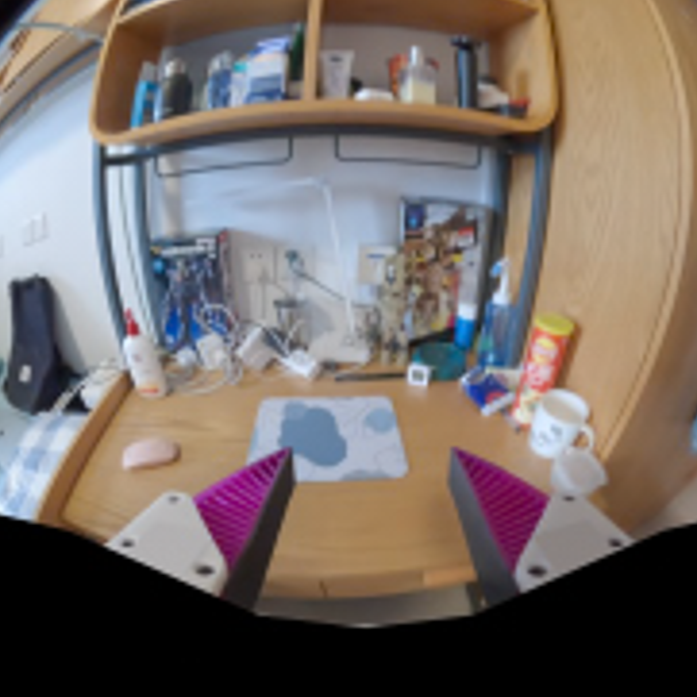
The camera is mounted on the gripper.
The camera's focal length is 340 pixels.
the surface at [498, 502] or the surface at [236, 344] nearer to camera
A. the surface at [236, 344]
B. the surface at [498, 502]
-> B
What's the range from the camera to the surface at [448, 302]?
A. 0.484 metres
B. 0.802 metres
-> B
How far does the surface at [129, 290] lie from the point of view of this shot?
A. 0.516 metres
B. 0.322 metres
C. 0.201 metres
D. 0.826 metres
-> D
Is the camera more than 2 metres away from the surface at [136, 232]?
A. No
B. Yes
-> A
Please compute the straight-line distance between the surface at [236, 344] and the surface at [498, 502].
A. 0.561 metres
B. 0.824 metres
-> B
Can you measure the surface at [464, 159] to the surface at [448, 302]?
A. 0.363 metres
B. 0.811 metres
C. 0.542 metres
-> A
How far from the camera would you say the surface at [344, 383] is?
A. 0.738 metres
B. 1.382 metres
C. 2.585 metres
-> A
